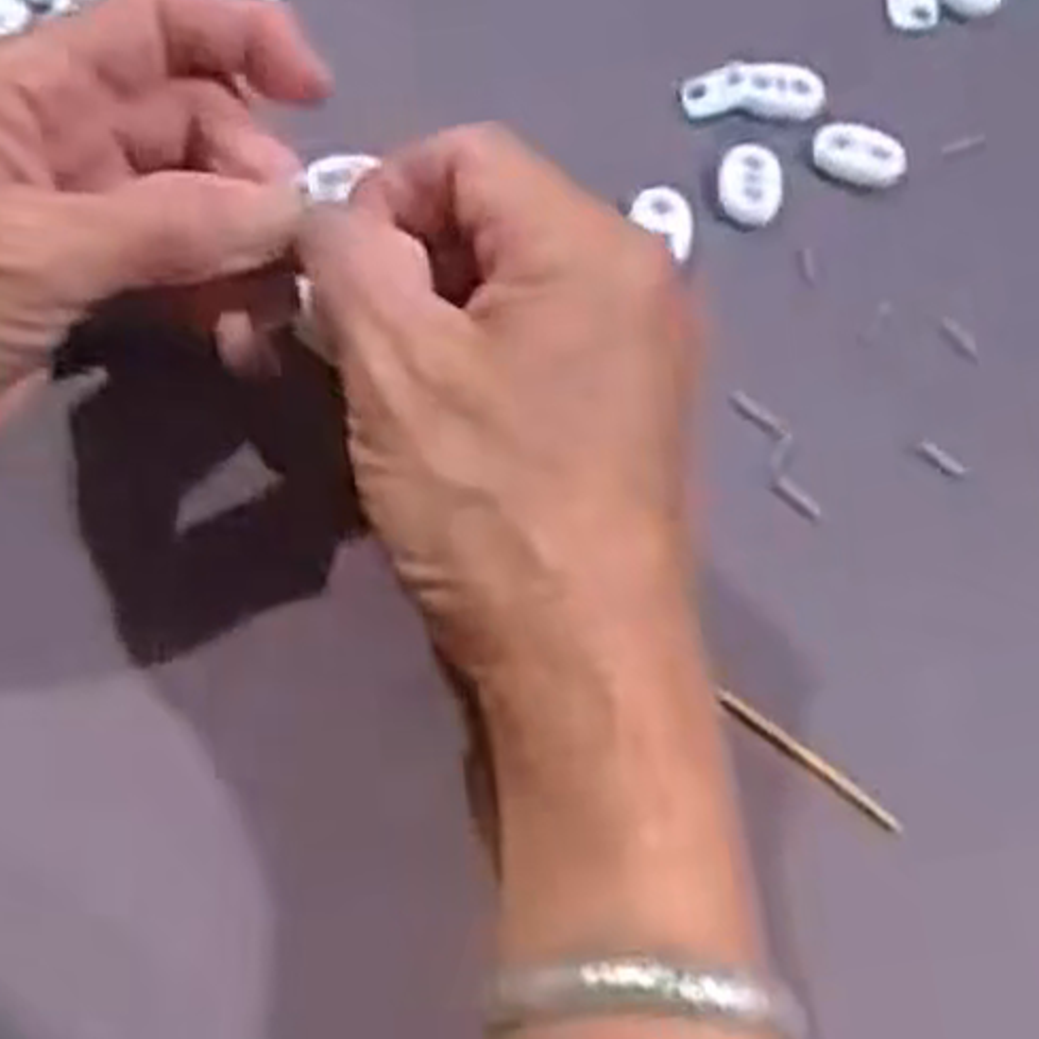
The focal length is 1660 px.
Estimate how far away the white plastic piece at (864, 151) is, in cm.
41.8
